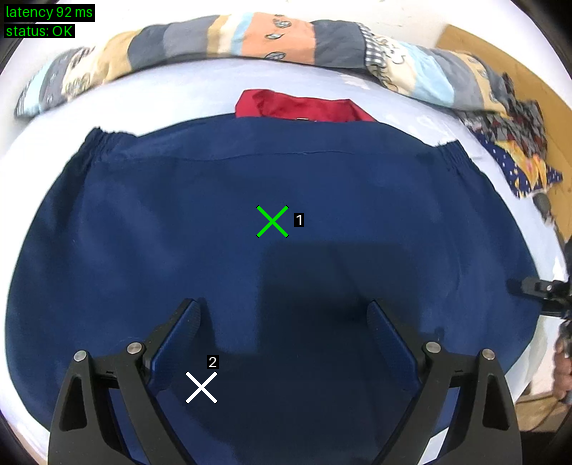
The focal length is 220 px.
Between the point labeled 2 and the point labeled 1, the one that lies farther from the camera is the point labeled 1.
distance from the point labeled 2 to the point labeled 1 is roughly one hundred fourteen millimetres
